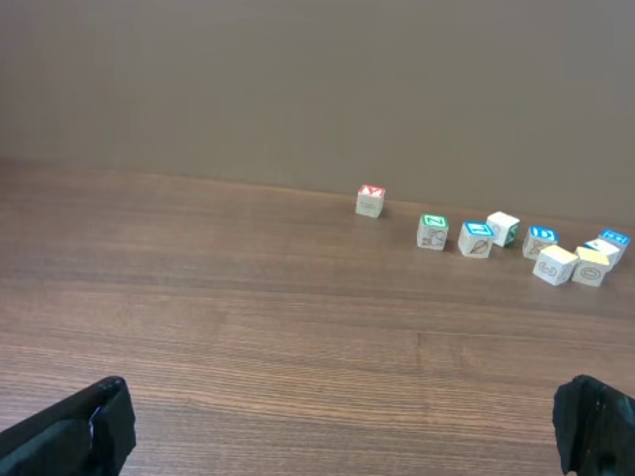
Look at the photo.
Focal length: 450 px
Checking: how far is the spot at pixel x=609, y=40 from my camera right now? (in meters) 0.505 m.
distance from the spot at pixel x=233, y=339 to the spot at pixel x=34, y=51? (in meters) 0.475 m.
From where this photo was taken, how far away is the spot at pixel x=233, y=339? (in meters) 0.358 m.
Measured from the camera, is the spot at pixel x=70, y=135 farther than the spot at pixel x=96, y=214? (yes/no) Yes.
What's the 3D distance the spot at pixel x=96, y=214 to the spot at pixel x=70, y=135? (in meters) 0.176 m.
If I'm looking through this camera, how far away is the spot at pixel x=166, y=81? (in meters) 0.580 m.
